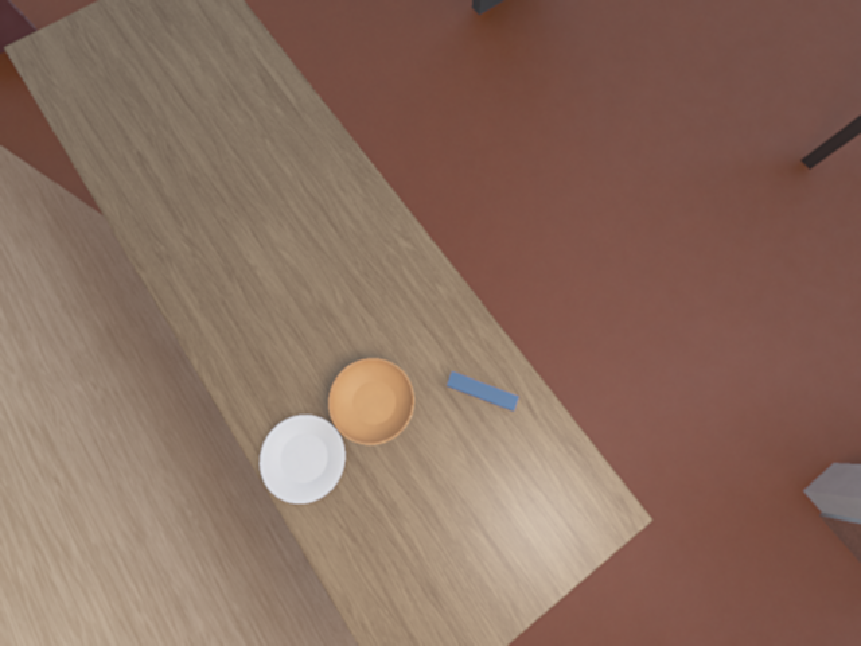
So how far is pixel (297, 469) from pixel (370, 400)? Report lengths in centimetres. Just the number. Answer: 20
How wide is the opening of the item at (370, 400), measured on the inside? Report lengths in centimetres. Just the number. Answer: 17
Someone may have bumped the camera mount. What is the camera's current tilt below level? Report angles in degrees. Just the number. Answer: 75
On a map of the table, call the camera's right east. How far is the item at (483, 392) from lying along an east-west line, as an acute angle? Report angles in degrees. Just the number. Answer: 21
